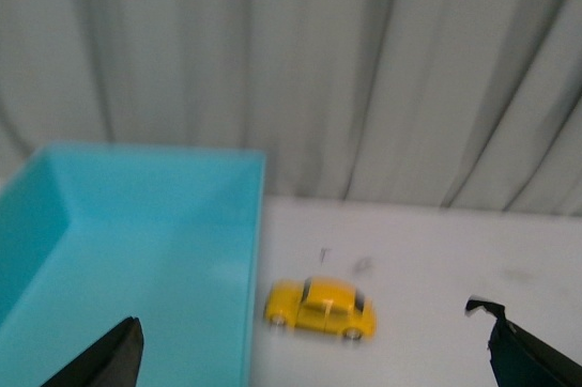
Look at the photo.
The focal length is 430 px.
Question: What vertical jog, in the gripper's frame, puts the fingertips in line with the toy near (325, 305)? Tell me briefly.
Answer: It's 18.0 cm down in the gripper's frame.

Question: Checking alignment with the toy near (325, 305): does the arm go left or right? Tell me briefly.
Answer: I'm going with right.

